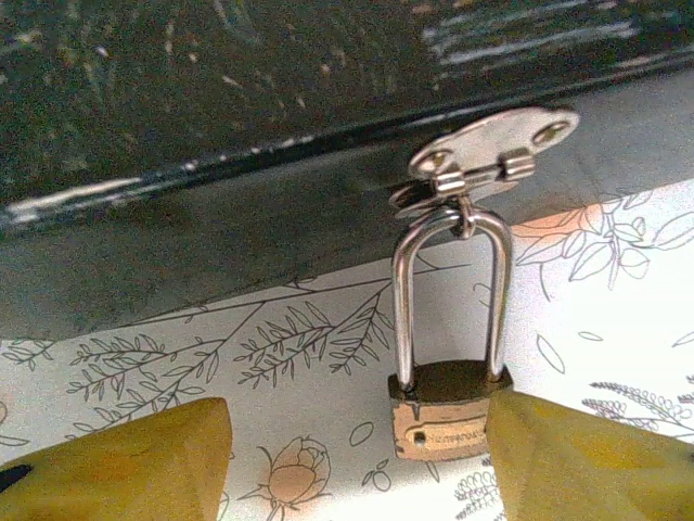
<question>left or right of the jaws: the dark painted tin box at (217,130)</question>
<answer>left</answer>
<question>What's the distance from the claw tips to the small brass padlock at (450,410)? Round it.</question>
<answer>about 2 centimetres</answer>
